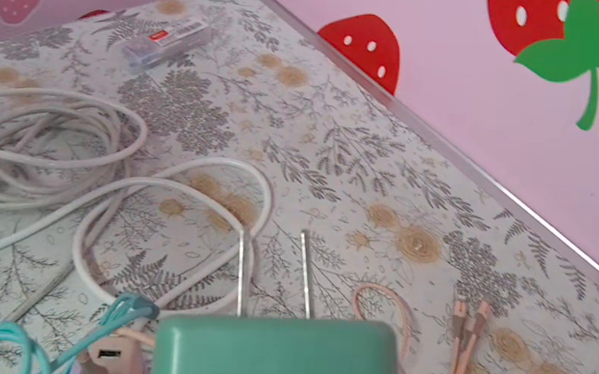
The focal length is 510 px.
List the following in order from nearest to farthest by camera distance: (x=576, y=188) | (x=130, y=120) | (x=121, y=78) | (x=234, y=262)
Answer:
1. (x=234, y=262)
2. (x=576, y=188)
3. (x=130, y=120)
4. (x=121, y=78)

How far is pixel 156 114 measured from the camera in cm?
54.8

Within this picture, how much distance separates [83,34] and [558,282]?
594 millimetres

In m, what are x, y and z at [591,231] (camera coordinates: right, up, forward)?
(0.274, -0.040, 0.497)

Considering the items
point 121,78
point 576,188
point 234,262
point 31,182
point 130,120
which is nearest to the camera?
point 234,262

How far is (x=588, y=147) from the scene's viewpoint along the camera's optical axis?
1.564 ft

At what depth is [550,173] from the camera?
0.51m

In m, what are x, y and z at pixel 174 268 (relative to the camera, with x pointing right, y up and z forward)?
(-0.106, -0.065, 0.420)

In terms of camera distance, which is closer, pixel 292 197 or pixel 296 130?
pixel 292 197

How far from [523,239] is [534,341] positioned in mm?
103

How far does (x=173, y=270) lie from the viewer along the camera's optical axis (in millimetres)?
418

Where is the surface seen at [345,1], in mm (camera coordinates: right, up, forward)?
(56, 224, 664)

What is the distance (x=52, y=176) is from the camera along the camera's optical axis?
0.47 metres

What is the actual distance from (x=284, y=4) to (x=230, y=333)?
2.421 feet

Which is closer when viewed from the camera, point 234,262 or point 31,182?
point 234,262

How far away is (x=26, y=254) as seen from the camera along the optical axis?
411mm

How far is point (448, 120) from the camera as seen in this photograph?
59.1 centimetres

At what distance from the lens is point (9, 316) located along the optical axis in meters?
0.37

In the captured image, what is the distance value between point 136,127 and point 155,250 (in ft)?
0.53

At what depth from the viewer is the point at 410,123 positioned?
61.5cm

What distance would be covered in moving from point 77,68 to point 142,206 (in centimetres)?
22.6

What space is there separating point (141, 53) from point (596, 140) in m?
0.48

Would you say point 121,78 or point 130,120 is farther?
point 121,78
